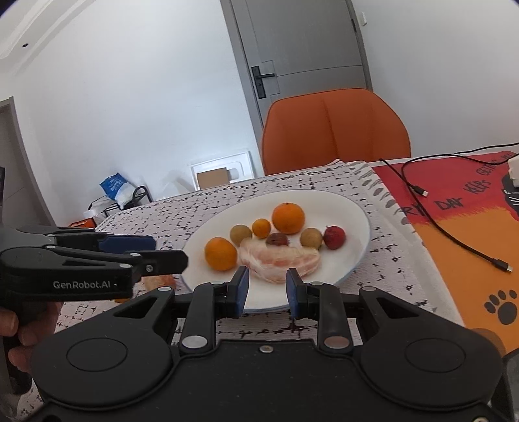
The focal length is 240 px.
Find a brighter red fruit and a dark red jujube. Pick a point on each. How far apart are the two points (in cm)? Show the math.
Brighter red fruit: at (334, 238), depth ≈ 24.6 cm
Dark red jujube: at (276, 240), depth ≈ 25.9 cm
Gap across the image ≈ 6.0 cm
Depth gap = 25.9 - 24.6 = 1.3 cm
Straight-line distance = √(gap across the image² + depth gap²) = √(6.0² + 1.3²) = 6.1 cm
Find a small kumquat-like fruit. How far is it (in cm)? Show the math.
Position in the image: (261, 228)
Edge pixels: (254, 235), (269, 221)
Size in pixels = √((269 - 254)² + (235 - 221)²) = 21 px
Actual size ≈ 2.4 cm
Depth = focal length · actual size / size in pixels = 240 · 2.4 / 21 = 27.4 cm
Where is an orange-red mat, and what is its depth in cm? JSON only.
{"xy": [464, 227], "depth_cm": 23.2}
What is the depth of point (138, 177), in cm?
186.5
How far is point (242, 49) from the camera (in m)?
1.36
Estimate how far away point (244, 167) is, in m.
1.75
